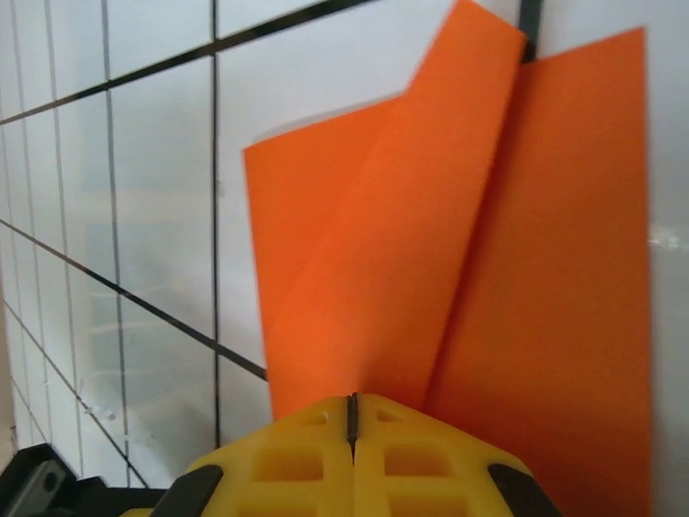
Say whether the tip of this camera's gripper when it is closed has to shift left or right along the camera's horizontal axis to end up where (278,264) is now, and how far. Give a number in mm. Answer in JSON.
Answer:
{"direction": "left", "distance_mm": 20}

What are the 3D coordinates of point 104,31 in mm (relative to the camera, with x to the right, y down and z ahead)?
(-112, -108, 197)

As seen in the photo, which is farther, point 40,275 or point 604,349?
point 40,275

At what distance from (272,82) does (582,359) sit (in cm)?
9.9

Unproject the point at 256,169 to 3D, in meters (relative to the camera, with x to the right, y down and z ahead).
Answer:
(-0.025, -0.027, 0.123)

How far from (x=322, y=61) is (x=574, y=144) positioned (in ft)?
0.205

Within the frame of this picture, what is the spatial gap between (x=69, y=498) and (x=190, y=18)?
0.173 meters

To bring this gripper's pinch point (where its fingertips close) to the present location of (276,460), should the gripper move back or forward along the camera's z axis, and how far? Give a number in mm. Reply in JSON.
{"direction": "back", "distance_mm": 22}

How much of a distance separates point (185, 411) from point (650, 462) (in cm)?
16.3

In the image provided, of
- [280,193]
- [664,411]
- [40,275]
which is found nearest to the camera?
[664,411]

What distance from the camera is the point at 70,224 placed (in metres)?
0.271

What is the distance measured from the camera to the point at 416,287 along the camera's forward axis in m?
0.084

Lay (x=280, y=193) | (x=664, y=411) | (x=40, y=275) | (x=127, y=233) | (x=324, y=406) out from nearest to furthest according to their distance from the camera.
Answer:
(x=664, y=411), (x=324, y=406), (x=280, y=193), (x=127, y=233), (x=40, y=275)

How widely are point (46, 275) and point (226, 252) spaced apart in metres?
0.276

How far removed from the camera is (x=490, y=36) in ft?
0.229

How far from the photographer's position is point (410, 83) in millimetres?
79

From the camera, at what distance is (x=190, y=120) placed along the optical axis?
149mm

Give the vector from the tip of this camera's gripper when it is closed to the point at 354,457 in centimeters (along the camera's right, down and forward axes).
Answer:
(0.0, -0.4, -2.7)

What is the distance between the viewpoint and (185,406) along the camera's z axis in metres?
0.176

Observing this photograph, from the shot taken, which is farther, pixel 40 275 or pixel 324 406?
pixel 40 275

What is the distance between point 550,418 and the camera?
0.232 feet

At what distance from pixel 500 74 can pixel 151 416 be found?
20.9 centimetres

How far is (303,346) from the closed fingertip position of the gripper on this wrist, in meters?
0.025

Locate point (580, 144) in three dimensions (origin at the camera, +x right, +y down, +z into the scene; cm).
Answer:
(3.6, -1.8, 6.4)

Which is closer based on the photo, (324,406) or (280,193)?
(324,406)

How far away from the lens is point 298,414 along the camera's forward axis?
0.266 feet

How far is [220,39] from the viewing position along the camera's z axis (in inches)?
5.14
